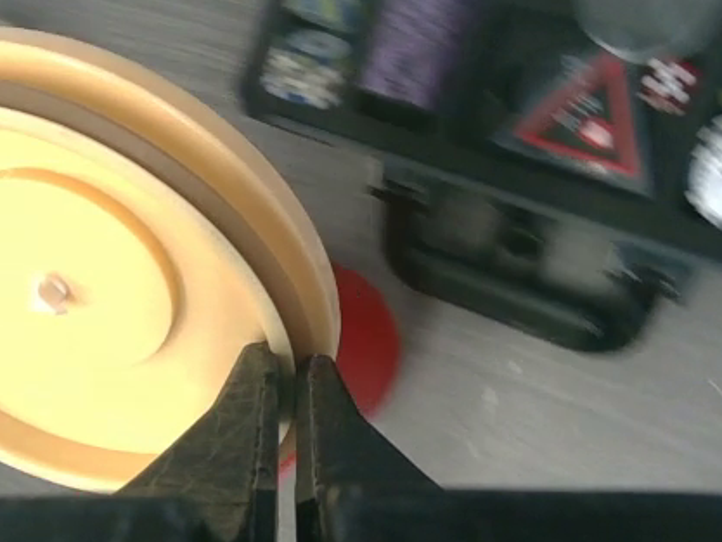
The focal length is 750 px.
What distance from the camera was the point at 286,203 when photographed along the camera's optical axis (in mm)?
127

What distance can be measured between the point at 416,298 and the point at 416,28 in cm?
14.6

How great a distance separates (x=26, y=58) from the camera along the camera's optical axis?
113 mm

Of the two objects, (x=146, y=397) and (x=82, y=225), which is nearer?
(x=82, y=225)

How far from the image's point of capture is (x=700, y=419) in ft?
1.231

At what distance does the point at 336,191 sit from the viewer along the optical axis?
436mm

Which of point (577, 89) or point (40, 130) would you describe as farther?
point (577, 89)

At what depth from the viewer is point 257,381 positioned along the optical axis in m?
0.121

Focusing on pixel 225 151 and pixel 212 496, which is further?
pixel 225 151

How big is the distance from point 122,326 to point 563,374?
0.980 feet

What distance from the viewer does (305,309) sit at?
0.425ft

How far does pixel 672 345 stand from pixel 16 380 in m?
0.318

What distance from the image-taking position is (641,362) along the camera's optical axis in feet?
1.260

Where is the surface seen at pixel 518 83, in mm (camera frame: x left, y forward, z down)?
(-73, 360, -88)

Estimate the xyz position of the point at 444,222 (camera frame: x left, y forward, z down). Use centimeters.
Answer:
(-4.2, 38.9, -2.5)

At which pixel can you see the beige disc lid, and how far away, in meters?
(49, 251), 0.134 meters

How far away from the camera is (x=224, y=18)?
18.08 inches

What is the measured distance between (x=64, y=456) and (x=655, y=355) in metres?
0.304
